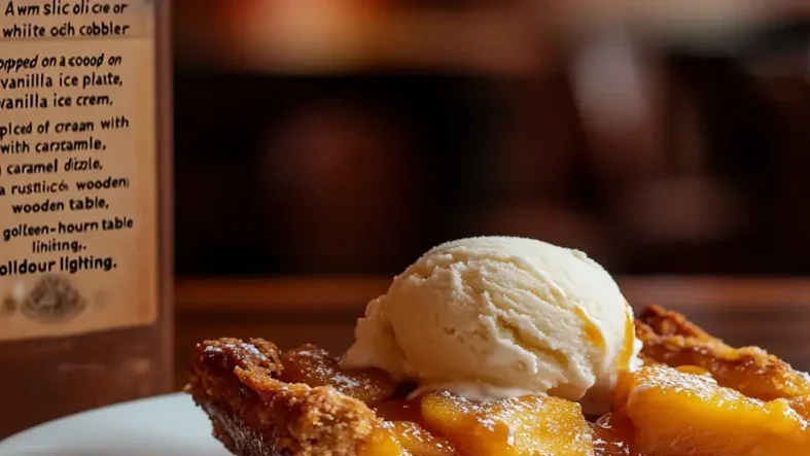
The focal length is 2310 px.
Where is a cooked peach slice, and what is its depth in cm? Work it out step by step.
Position in the image: (696, 414)
Edge pixels: (615, 404), (801, 427)
Apparent size = sqrt((801 - 615)**2 + (427 - 404)**2) = 187 px
Actual size ~ 3.9 cm
Distance = focal length * actual size / apparent size = 2310 * 3.9 / 187 = 48.2 cm
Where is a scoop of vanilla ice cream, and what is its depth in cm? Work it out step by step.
Position in the image: (500, 323)
Edge pixels: (359, 319), (631, 327)
Apparent size = sqrt((631 - 359)**2 + (327 - 319)**2) = 272 px
Actual size ~ 5.8 cm
Distance = focal length * actual size / apparent size = 2310 * 5.8 / 272 = 49.3 cm
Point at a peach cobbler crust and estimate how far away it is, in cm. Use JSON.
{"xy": [346, 427], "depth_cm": 45.3}
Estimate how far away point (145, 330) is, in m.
0.584
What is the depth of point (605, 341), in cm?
49.4
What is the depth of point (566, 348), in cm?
49.0
